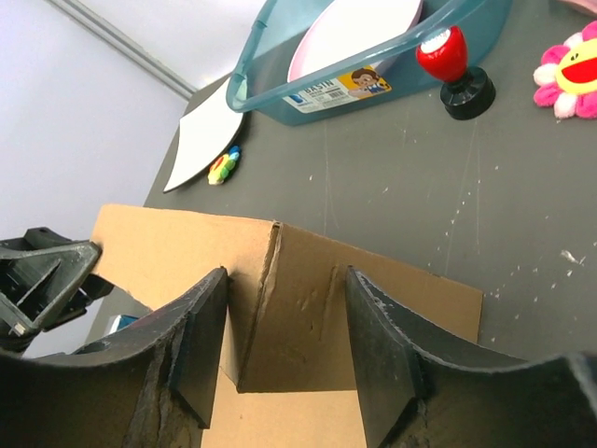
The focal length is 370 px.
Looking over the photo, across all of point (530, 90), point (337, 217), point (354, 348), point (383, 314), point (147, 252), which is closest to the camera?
point (383, 314)

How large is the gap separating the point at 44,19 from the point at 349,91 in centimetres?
70.6

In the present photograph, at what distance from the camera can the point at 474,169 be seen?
29.4cm

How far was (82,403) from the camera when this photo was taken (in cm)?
4.9

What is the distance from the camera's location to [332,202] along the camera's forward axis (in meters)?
0.394

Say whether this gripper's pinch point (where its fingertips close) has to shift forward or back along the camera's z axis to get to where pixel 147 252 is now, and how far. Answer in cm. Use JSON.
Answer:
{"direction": "forward", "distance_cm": 7.3}

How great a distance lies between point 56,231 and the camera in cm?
72.6

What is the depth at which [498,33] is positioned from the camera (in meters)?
0.322

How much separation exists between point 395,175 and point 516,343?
0.587 feet

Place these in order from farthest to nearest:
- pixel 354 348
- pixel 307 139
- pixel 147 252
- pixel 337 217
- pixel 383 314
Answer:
pixel 307 139
pixel 337 217
pixel 147 252
pixel 354 348
pixel 383 314

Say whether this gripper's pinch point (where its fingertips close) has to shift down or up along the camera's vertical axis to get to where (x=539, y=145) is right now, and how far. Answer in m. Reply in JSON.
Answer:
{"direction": "up", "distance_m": 0.080}

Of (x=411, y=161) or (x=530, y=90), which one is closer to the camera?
(x=530, y=90)

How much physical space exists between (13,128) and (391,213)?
0.736 m

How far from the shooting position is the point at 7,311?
0.961 ft

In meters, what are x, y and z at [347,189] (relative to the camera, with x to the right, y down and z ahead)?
(0.052, -0.040, 0.386)

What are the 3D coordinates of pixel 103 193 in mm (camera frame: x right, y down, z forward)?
(-423, -73, 786)

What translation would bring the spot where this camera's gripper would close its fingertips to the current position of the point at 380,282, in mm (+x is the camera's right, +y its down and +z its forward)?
(42, 6, 23)

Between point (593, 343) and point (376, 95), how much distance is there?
0.938ft

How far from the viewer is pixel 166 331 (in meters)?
0.083

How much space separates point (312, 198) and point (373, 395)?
12.74 inches

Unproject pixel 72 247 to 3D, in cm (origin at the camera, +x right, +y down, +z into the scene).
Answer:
(-18.5, 1.7, 29.6)

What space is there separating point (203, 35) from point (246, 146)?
1.023 feet

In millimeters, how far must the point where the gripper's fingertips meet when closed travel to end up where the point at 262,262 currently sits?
20

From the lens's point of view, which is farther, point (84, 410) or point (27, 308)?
point (27, 308)

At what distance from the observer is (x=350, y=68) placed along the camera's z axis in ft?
1.076

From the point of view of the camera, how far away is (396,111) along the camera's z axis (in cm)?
38.2
